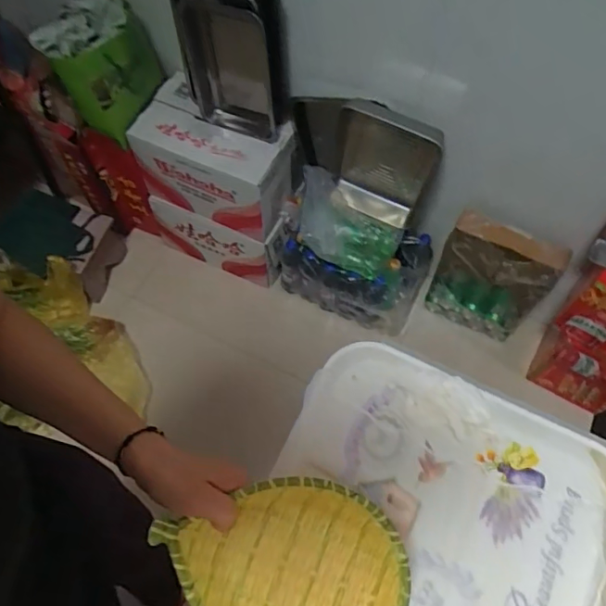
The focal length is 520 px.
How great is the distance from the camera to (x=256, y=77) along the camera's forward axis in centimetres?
114.3

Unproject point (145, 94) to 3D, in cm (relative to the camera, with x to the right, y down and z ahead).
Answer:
(-34.8, -46.3, 115.0)

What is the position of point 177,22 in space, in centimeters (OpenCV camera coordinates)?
(-26.7, -59.5, 110.2)

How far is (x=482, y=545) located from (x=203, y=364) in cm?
108.5

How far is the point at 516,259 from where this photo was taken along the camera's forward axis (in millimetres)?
1163

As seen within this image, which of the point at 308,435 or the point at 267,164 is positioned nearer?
the point at 308,435

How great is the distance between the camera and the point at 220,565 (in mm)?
430

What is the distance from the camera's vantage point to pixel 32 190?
1.352m

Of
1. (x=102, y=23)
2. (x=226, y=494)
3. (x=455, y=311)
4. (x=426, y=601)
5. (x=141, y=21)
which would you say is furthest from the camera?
(x=455, y=311)

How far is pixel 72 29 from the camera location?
106.7 cm

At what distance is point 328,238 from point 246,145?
0.281 meters

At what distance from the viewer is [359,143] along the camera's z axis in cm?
127.1

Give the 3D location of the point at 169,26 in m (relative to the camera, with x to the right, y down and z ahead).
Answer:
(-0.299, -0.618, 1.159)

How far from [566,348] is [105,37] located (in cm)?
122.1

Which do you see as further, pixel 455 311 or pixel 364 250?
pixel 455 311

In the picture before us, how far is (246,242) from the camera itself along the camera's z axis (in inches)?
53.04

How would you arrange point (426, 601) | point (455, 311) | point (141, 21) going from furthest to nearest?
point (455, 311) → point (141, 21) → point (426, 601)

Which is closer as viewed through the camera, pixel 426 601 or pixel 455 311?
pixel 426 601

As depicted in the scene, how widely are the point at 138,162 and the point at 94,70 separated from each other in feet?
0.754

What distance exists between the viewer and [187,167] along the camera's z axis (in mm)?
1195

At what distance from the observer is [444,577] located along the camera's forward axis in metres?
0.497

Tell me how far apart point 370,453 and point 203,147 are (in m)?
0.868

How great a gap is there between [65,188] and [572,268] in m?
1.386
